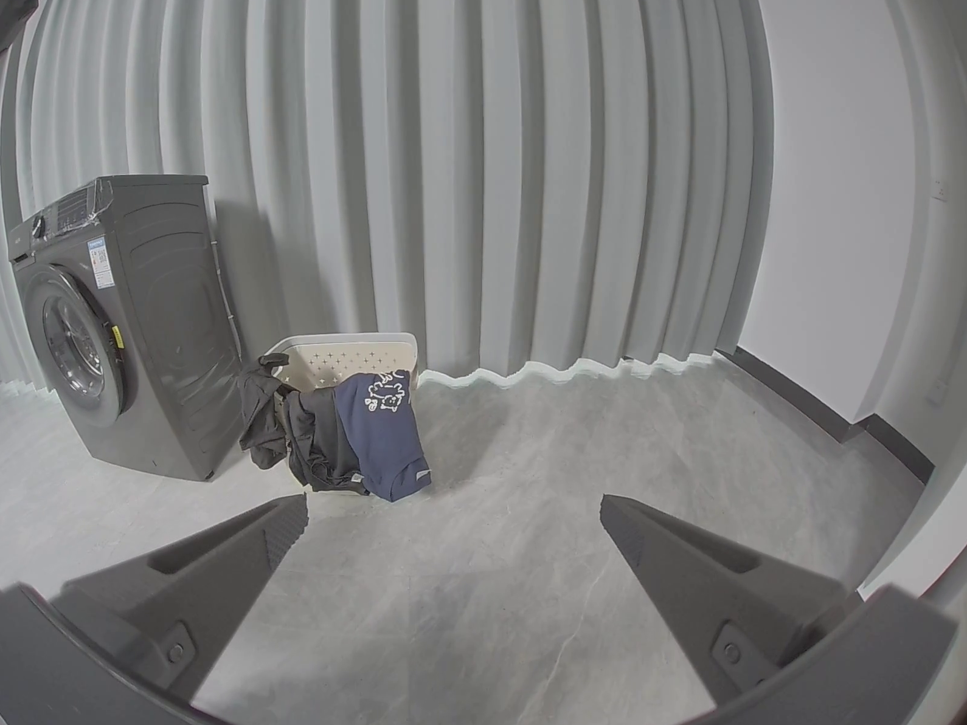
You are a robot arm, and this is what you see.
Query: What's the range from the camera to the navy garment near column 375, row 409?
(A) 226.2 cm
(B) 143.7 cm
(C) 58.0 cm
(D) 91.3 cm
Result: C
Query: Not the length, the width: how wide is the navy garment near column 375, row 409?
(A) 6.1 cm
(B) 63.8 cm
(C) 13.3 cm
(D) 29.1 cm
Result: C
